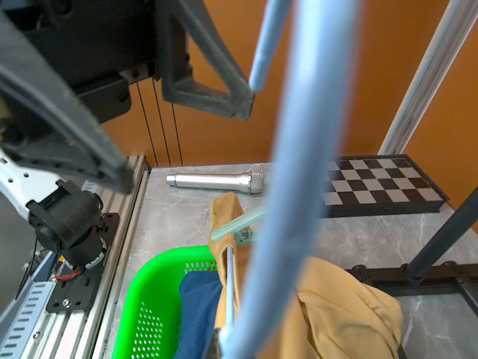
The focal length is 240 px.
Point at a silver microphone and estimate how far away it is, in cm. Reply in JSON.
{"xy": [216, 181], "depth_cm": 55.9}
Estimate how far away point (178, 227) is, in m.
0.503
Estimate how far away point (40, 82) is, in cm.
7.6
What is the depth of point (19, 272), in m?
0.433
